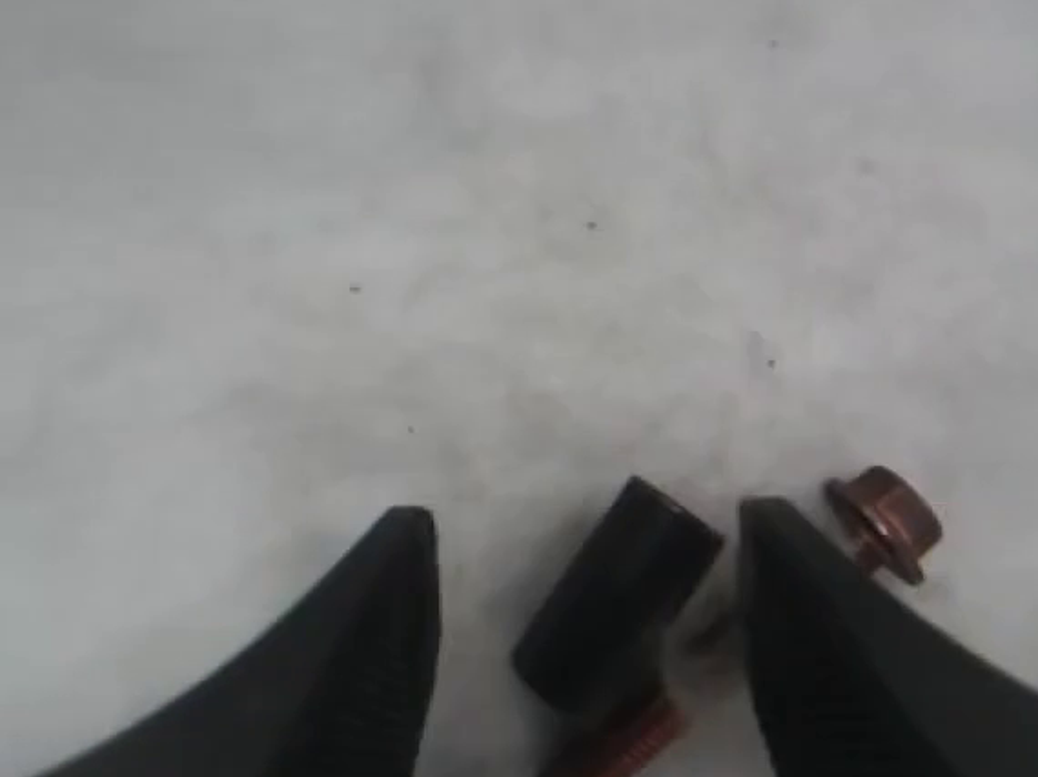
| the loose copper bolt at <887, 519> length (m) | 0.019 |
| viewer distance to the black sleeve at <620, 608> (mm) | 133 |
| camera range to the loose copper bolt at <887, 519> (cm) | 14.0 |
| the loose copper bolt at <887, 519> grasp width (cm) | 1.3 |
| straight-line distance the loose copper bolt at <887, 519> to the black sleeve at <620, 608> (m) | 0.044 |
